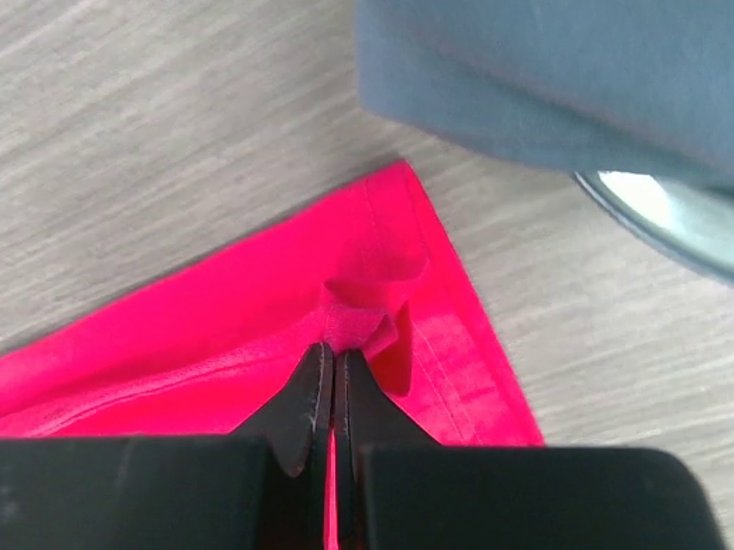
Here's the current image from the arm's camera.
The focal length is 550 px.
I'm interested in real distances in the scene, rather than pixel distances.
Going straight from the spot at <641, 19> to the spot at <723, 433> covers 169 mm.
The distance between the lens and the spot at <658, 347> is 187 mm.
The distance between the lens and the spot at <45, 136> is 206 mm.
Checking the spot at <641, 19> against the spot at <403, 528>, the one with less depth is the spot at <403, 528>.
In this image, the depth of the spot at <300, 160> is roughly 192 mm.
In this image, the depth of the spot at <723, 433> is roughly 189 mm.
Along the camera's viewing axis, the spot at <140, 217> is 207 mm out.
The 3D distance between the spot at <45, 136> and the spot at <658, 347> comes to 234 mm.
